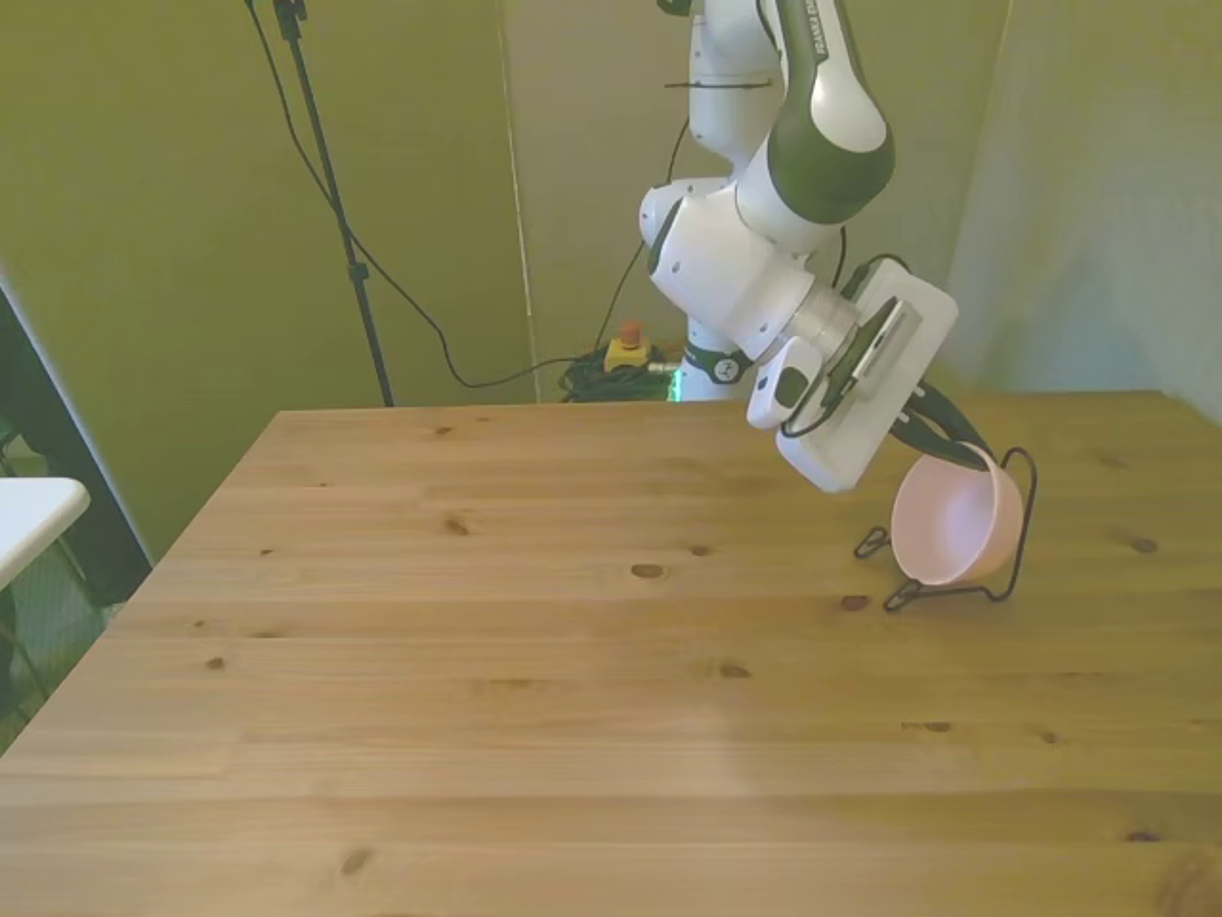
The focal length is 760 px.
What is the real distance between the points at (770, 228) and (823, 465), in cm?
20.0
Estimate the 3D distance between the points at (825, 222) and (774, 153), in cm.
6.8
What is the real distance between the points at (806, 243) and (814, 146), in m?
0.090
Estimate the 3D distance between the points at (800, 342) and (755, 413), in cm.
7.4
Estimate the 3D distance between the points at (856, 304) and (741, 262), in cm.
12.1
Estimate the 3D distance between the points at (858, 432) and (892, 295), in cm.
12.4
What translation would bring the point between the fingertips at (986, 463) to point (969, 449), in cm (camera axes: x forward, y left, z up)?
-1.2, 2.1, 1.1
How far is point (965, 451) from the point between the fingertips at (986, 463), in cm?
2.9
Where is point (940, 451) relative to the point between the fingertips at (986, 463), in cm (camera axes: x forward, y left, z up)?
-0.9, 4.4, 1.0
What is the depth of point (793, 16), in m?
0.614
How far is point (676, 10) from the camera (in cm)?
86.5
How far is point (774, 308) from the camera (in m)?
0.611
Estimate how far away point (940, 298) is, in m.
0.648
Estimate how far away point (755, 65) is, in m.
0.728
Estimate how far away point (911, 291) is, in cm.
64.7
